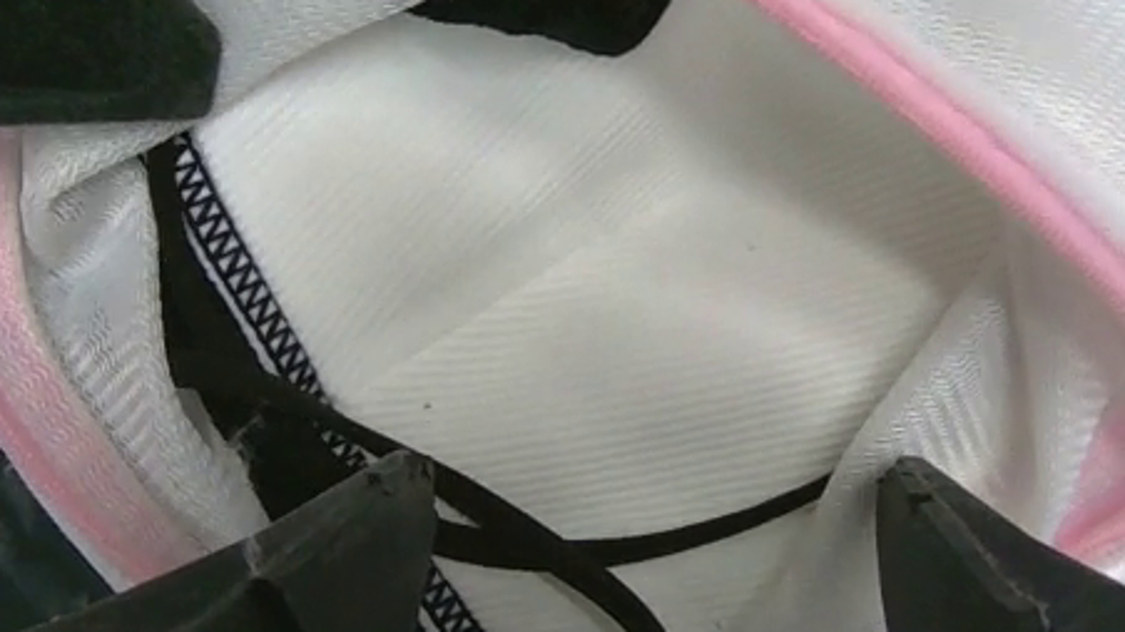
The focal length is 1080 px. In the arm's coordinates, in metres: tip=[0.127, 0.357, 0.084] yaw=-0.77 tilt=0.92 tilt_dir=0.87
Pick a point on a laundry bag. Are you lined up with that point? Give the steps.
Laundry bag: at (675, 205)
Going straight down, the gripper lands at: (651, 477)
Error right in the image: about 0.003 m
Error up in the image: about 0.038 m
Image right, in the arm's axes = (cos(yaw), sin(yaw)) = (cos(-0.77), sin(-0.77)) = (0.718, -0.696)
Image up, in the arm's axes = (-sin(yaw), cos(yaw)) = (0.696, 0.718)
Move = error right * image right + error up * image up = 0.003 * (0.718, -0.696) + 0.038 * (0.696, 0.718) = (0.029, 0.025) m
Goal = tip + move = (0.127, 0.357) + (0.029, 0.025) = (0.156, 0.382) m
Length of the move = sqrt(0.029^2 + 0.025^2) = 0.038 m
Lined up (within 0.02 m)? 0.038 >= 0.02, so no
